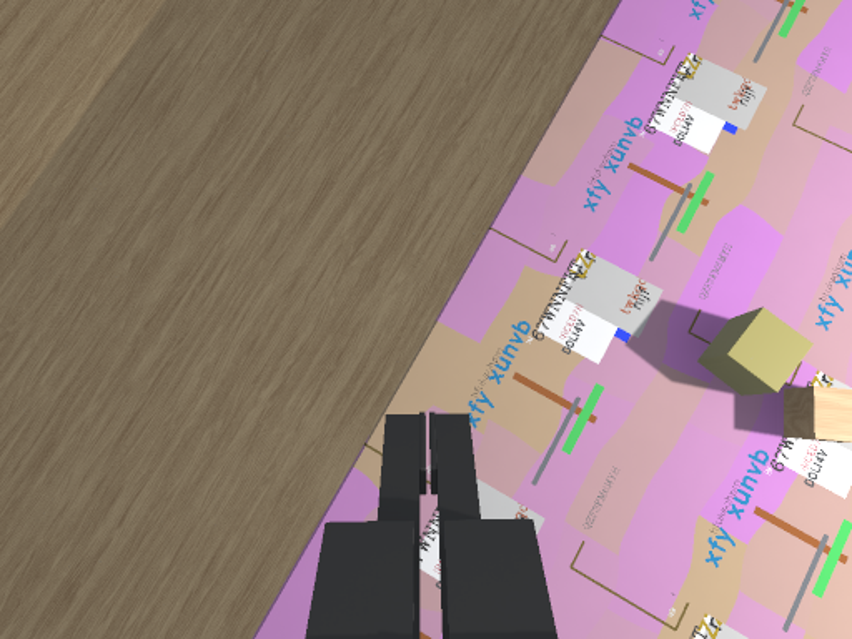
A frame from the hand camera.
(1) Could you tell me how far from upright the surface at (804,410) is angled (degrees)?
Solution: 0°
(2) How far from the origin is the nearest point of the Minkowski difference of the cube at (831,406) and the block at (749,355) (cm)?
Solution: 1.9cm
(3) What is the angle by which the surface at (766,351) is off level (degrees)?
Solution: 0°
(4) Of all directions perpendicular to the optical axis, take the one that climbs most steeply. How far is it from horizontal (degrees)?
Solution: 11°
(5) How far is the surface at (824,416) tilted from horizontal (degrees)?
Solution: 0°
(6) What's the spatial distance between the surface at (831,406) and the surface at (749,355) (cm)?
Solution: 6.3cm
